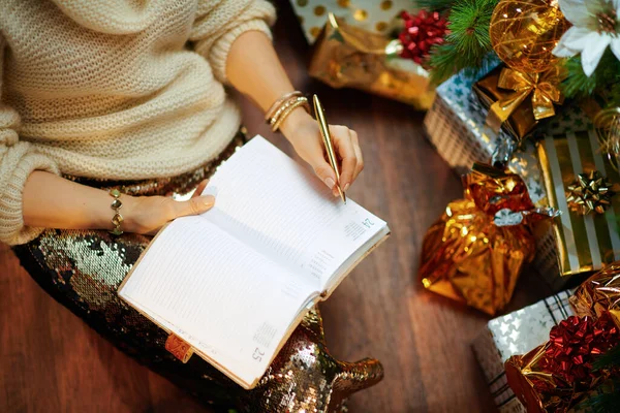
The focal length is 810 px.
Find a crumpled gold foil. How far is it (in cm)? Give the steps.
Position in the image: (482, 241)
Edge pixels: (455, 298), (513, 173)
Apparent span = sqrt((513 - 455)**2 + (298 - 173)**2) = 138 px
Real span ~ 21.4 cm
Depth = focal length * real span / apparent span = 810 * 21.4 / 138 = 125.6 cm
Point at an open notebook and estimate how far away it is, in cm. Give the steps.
Position in the image: (251, 260)
Edge pixels: (164, 328), (330, 194)
Apparent span = sqrt((330 - 164)**2 + (328 - 194)**2) = 213 px
Real span ~ 25.4 cm
Depth = focal length * real span / apparent span = 810 * 25.4 / 213 = 96.6 cm
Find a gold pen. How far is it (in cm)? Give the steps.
Position in the image: (328, 143)
Edge pixels: (314, 95), (344, 202)
Apparent span = sqrt((344 - 314)**2 + (202 - 95)**2) = 111 px
Real span ~ 14.1 cm
Depth = focal length * real span / apparent span = 810 * 14.1 / 111 = 102.9 cm
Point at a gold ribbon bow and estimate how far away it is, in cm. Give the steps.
Position in the image: (523, 91)
Edge pixels: (489, 109), (561, 80)
Apparent span = sqrt((561 - 489)**2 + (109 - 80)**2) = 78 px
Real span ~ 11.0 cm
Depth = focal length * real span / apparent span = 810 * 11.0 / 78 = 114.2 cm
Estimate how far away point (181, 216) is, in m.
0.998
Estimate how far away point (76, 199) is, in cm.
100.6
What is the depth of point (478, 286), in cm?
130.0
